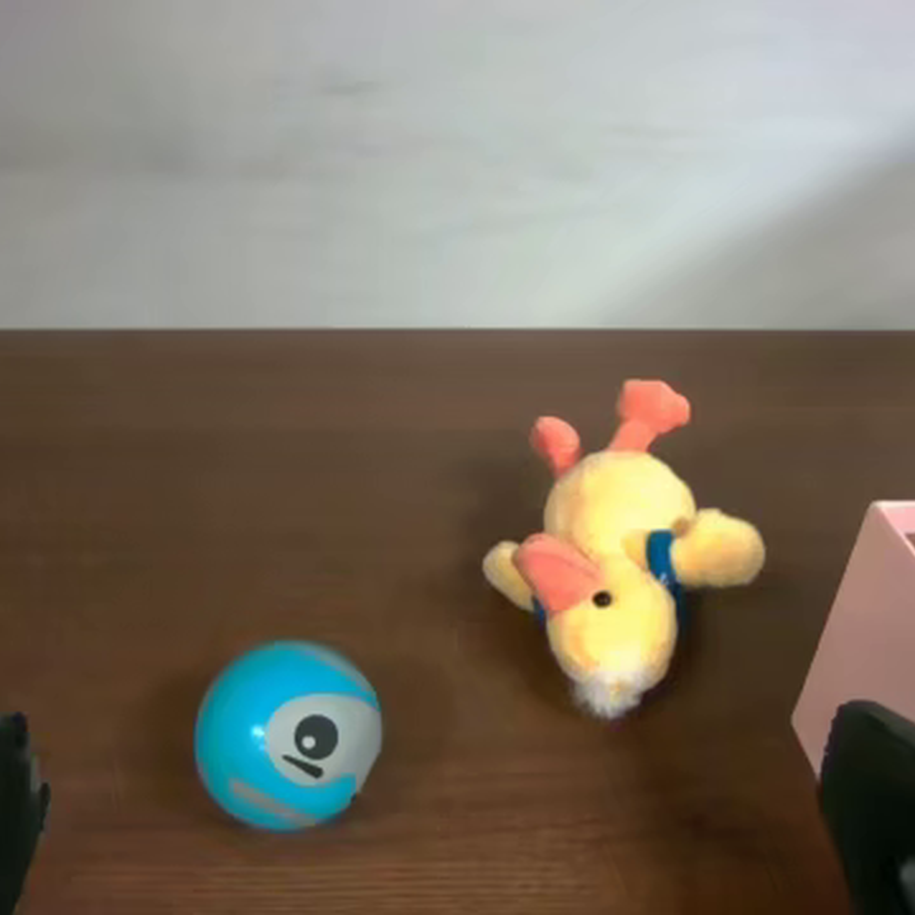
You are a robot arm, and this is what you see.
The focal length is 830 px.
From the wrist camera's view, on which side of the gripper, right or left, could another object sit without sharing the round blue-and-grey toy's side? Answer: right
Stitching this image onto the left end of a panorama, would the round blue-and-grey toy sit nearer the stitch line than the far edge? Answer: no
